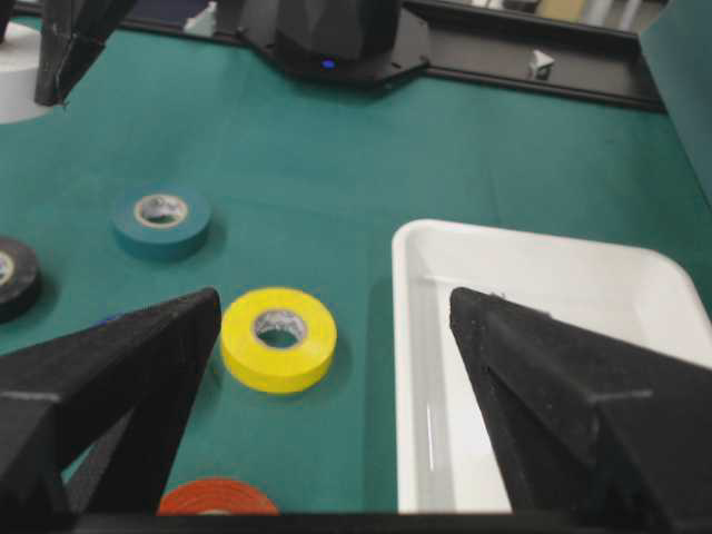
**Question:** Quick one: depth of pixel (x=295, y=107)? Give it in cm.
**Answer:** about 67.5cm

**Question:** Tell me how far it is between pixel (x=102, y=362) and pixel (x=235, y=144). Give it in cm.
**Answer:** about 53.6cm

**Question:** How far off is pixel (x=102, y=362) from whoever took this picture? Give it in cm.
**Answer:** about 10.1cm

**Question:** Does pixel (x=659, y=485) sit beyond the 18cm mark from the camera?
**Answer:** no

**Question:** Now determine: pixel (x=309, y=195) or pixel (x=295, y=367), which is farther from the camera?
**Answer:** pixel (x=309, y=195)

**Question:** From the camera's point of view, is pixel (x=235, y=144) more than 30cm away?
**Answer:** yes

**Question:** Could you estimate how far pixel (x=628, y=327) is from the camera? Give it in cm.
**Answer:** about 53.0cm

